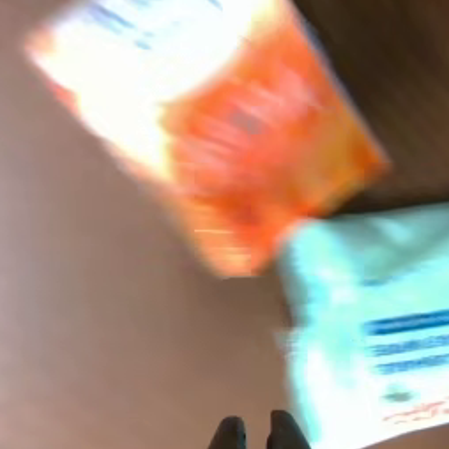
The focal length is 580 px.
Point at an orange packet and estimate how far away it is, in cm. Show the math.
Pixel: (177, 59)
Edge pixels: (125, 165), (305, 34)
Apparent size = √((305 − 125)² + (165 − 34)²) = 223 px
Real size ≈ 5.3 cm
Depth = focal length × real size / apparent size = 580 × 5.3 / 223 = 13.8 cm
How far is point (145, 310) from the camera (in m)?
0.177
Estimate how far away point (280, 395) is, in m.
0.199
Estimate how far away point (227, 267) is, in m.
0.153
